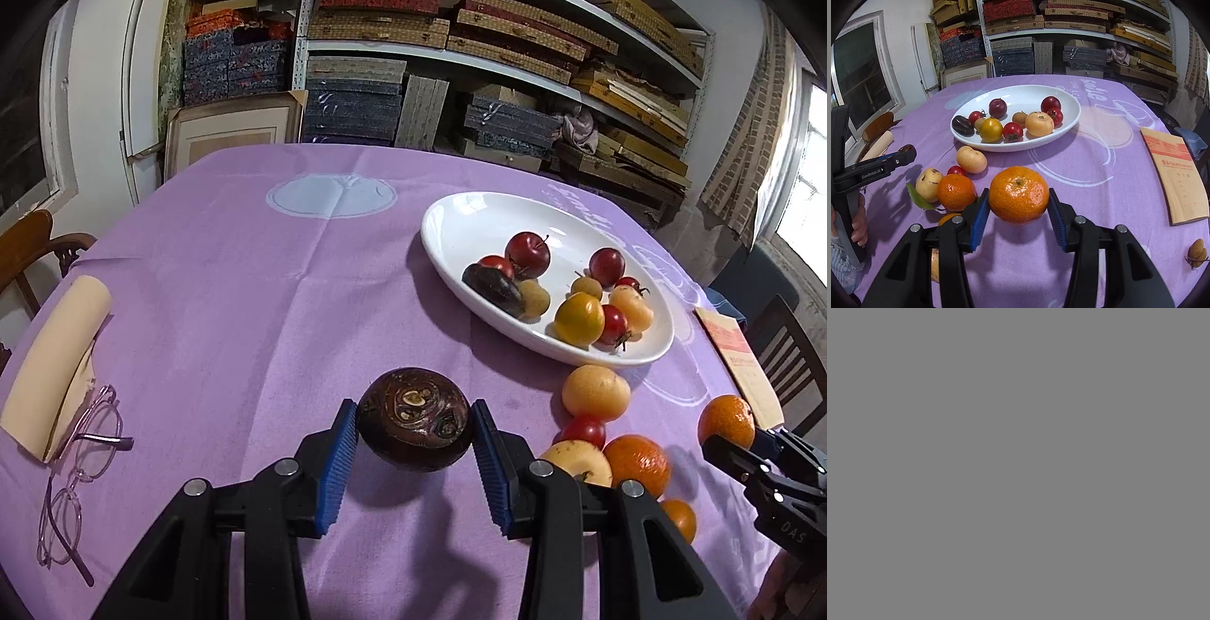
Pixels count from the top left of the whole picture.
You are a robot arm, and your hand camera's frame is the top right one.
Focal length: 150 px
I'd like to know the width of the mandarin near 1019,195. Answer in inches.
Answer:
1.8
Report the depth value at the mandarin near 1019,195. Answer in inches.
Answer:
3.8
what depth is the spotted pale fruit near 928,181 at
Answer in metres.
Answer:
0.155
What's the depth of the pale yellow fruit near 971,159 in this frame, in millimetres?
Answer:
178
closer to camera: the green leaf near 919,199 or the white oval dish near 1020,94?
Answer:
green leaf
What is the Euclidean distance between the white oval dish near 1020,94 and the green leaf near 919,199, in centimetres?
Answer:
32.8
